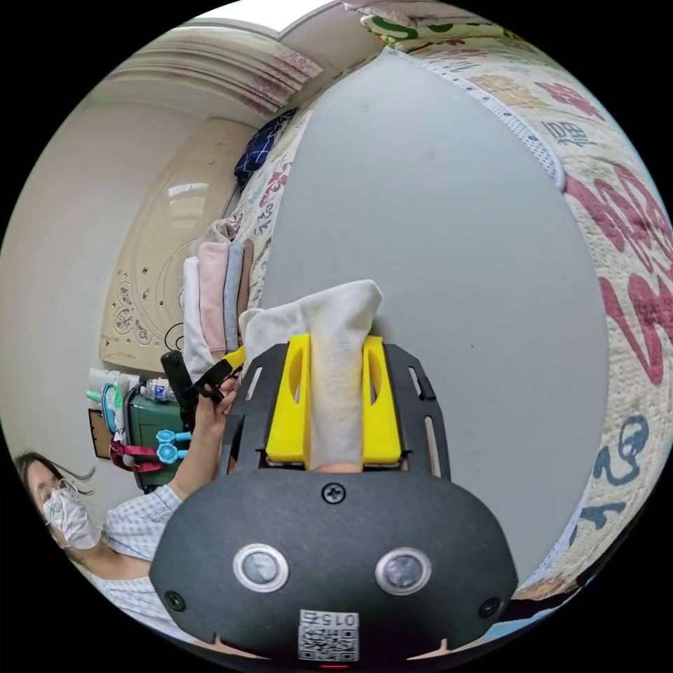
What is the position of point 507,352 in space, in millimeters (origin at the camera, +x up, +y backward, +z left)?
(-8, -116, -132)

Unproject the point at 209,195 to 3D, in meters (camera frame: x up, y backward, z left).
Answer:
(1.177, -1.150, 0.998)

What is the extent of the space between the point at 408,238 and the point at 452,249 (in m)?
0.052

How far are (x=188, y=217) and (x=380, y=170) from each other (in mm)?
1602

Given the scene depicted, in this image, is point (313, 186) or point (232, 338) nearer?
point (313, 186)

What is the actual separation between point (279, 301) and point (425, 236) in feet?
0.910

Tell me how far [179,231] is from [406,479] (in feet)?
5.779

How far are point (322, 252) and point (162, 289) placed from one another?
1.408 m

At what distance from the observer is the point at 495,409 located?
0.395 ft

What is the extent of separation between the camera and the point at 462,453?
0.433 feet

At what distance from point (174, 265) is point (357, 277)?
4.940 feet

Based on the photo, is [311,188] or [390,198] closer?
[390,198]

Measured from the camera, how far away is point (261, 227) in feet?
2.101

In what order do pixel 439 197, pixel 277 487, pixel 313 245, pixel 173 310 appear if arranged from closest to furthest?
pixel 277 487
pixel 439 197
pixel 313 245
pixel 173 310

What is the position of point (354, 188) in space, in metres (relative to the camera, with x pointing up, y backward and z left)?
(0.252, -0.270, -0.034)

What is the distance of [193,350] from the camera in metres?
0.486

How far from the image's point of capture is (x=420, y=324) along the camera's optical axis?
17.0cm

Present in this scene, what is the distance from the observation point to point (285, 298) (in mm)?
352

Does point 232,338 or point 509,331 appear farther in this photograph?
point 232,338

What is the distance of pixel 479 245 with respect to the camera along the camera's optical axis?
13.8 centimetres

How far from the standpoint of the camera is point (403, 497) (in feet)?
0.138

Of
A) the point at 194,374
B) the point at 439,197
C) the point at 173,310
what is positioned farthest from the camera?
the point at 173,310

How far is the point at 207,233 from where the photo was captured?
933 mm
